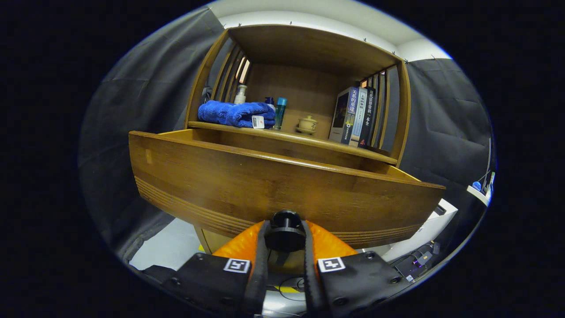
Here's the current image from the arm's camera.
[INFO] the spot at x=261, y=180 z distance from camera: 13 cm
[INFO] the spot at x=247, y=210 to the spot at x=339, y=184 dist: 10 cm
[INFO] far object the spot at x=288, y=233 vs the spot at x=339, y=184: the spot at x=339, y=184
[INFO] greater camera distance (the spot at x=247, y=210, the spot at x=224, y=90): the spot at x=224, y=90
